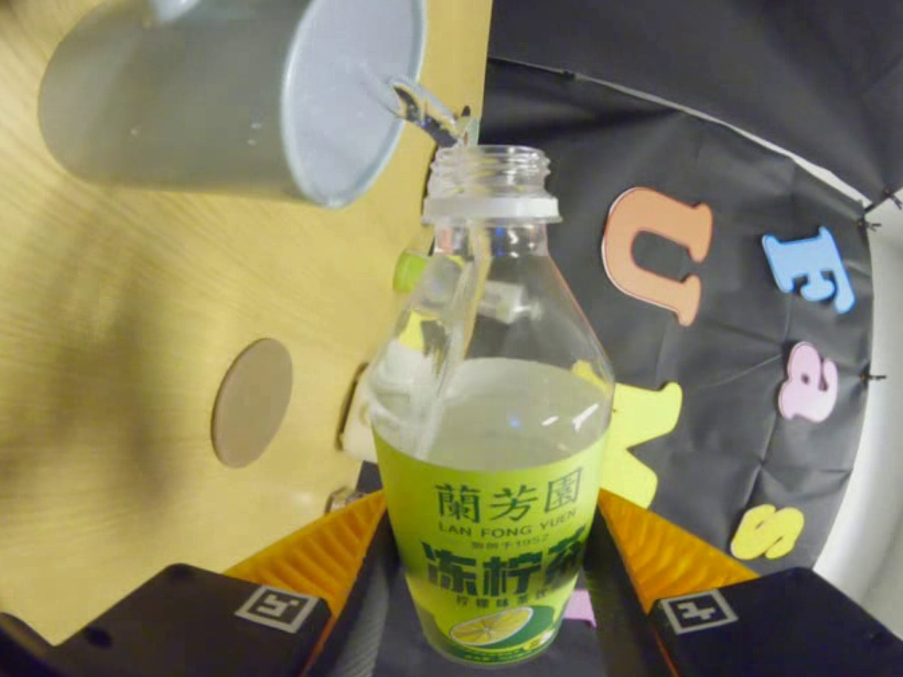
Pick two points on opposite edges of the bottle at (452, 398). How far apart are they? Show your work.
Real span: about 5.9 cm
Edge pixels: (366, 384), (608, 424)
Apparent span = sqrt((608 - 366)^2 + (424 - 384)^2) = 245 px
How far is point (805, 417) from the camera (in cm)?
94.1
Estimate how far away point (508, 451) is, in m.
0.088
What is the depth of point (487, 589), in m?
0.097
